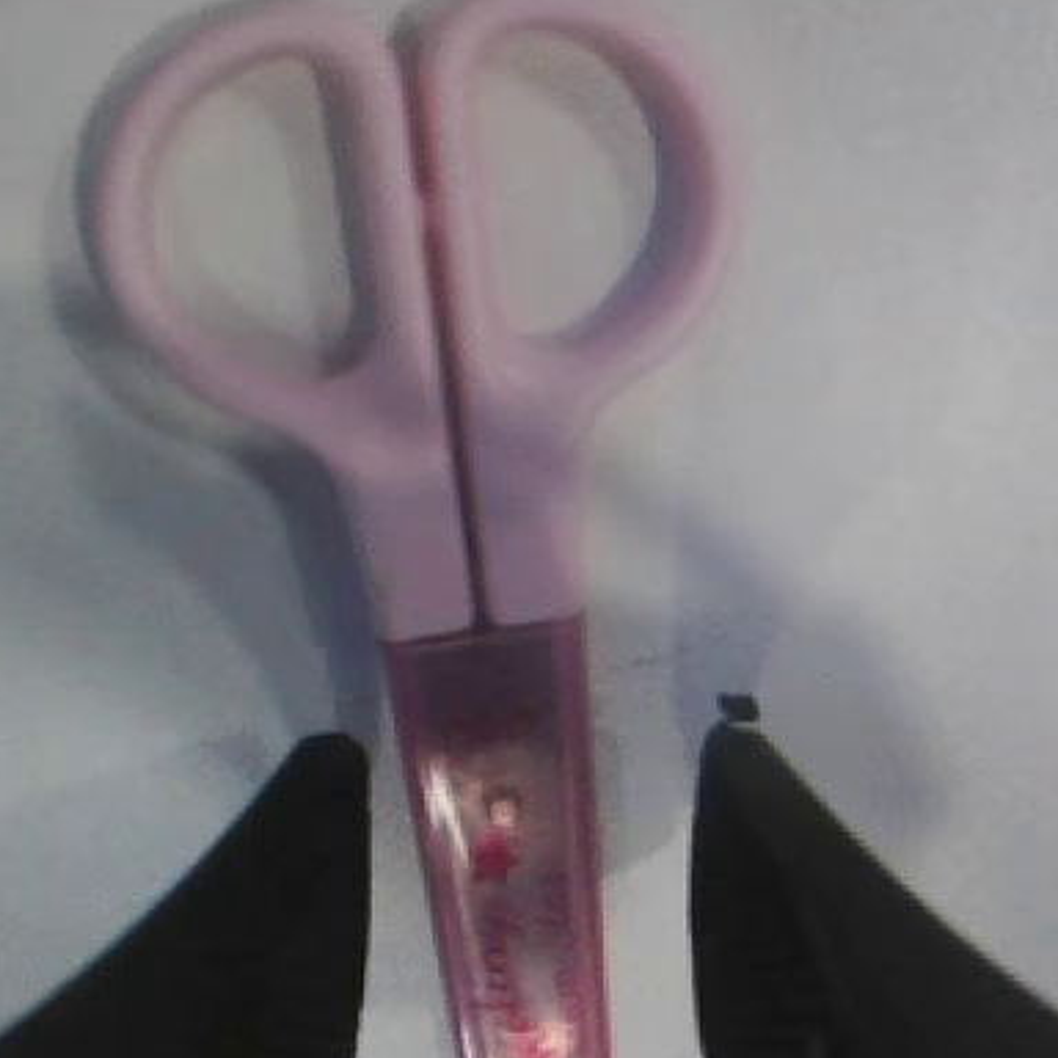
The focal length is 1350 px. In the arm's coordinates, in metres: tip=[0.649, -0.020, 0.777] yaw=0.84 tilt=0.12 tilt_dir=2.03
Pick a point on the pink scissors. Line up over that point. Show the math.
Pink scissors: pixel (428, 406)
Spot straight below the gripper: (533, 818)
Error right in the image ~ -0.009 m
Error up in the image ~ 0.037 m
Image right, in the arm's axes = (cos(yaw), sin(yaw)) = (cos(0.84), sin(0.84)) = (0.667, 0.745)
Image up, in the arm's axes = (-sin(yaw), cos(yaw)) = (-0.745, 0.667)
Move = error right * image right + error up * image up = -0.009 * (0.667, 0.745) + 0.037 * (-0.745, 0.667) = (-0.034, 0.018) m
Target = tip + move = (0.649, -0.020) + (-0.034, 0.018) = (0.615, -0.002) m
Length of the move = sqrt((-0.034)**2 + 0.018**2) = 0.038 m
Lined up to begin with (within 0.02 m)? 0.038 >= 0.02, so no
